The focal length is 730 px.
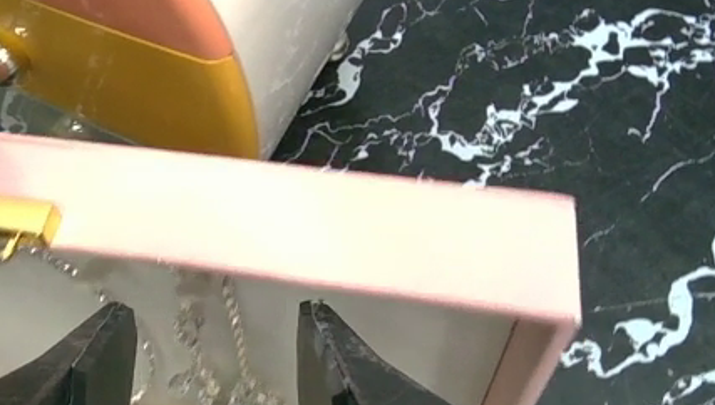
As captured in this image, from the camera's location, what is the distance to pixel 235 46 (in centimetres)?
24.2

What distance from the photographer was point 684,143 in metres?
0.437

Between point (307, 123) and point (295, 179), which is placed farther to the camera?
point (307, 123)

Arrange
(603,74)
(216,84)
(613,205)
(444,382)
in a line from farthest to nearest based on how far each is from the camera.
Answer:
(603,74) → (613,205) → (216,84) → (444,382)

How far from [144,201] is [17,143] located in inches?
1.29

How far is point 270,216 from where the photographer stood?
0.137 m

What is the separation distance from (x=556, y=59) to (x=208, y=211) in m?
0.368

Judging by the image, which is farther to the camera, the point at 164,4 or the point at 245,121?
the point at 245,121

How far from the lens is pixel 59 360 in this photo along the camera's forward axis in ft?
0.335

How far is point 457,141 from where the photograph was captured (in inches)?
17.13

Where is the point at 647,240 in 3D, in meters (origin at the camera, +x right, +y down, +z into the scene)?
(0.150, 0.020, 0.408)

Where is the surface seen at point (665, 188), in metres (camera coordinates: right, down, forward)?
(0.164, -0.007, 0.423)

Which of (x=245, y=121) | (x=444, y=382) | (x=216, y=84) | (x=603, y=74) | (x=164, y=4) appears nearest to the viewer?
(x=444, y=382)

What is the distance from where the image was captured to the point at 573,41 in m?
0.470

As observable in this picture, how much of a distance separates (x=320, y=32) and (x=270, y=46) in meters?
0.045

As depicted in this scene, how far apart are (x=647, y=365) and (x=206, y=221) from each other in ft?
0.997

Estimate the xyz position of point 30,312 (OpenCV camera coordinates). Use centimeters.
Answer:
(-9.5, 3.2, 19.8)

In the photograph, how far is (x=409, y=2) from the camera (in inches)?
19.08

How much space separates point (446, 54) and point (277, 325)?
317 millimetres

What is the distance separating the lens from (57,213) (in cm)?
13.5

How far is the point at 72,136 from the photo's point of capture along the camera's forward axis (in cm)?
34.2

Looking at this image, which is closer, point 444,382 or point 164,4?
point 444,382

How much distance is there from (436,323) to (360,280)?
34mm
